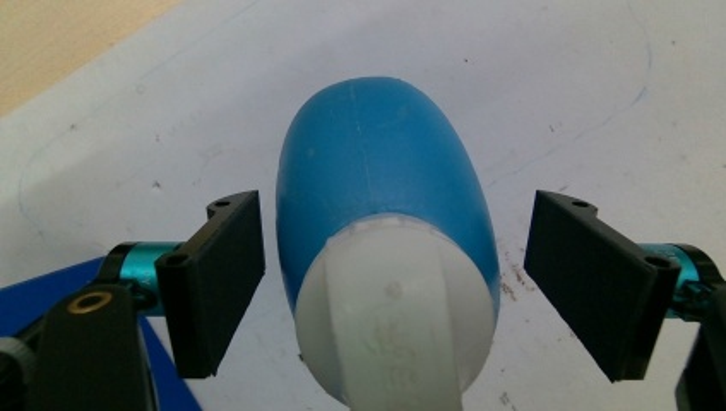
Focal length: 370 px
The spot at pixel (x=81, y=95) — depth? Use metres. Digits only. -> 0.250
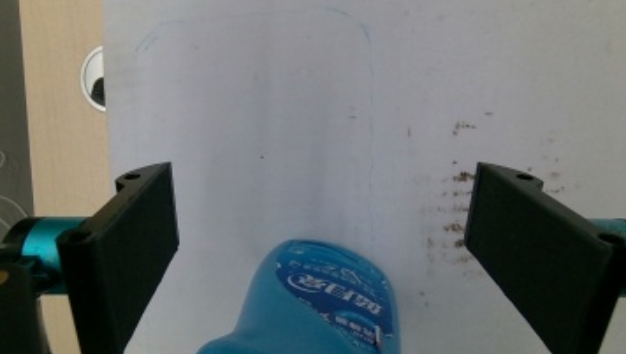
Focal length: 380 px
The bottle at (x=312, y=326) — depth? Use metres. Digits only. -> 0.163
